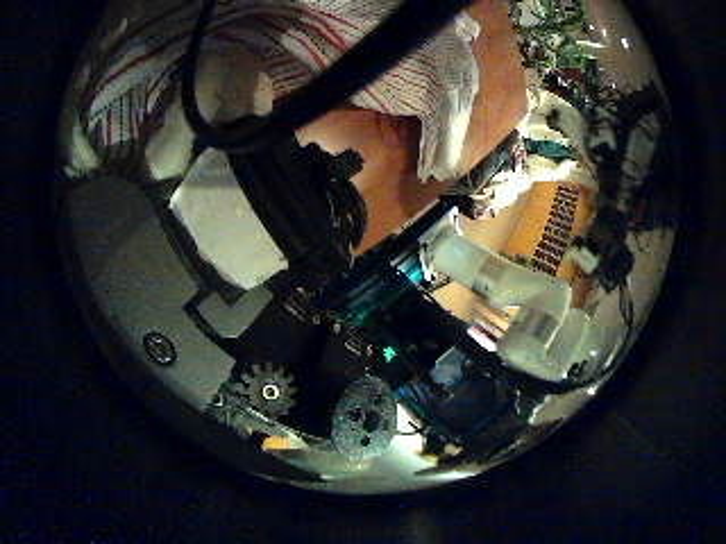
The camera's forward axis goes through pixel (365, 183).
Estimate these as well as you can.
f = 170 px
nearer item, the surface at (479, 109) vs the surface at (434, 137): surface at (434, 137)
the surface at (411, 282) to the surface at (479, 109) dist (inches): 16
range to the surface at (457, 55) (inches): 7
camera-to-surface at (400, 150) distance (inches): 7
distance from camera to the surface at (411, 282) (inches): 15
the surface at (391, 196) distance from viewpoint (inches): 8
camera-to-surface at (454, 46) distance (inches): 7
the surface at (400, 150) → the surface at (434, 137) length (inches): 2
